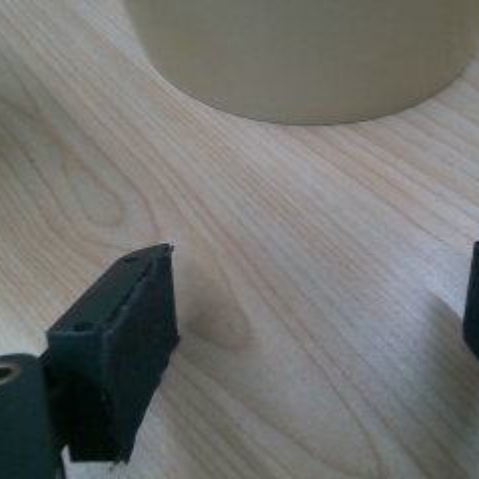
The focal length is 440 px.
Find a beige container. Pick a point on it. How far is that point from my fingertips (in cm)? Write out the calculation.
Where the fingertips would meet: at (317, 264), depth ≈ 11.2 cm
Beige container: at (282, 60), depth ≈ 11.9 cm
Forward = object depth - fingertip depth = 11.9 - 11.2 = 0.7 cm
Right of the fingertips ≈ -0.9 cm
Down from the fingertips ≈ -5.6 cm
Total distance = √(forward² + right² + down²) = √(0.7² + (-0.9)² + (-5.6)²) = 5.7 cm
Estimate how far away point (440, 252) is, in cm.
11.5
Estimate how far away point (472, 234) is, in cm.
11.8
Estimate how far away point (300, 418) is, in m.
0.095
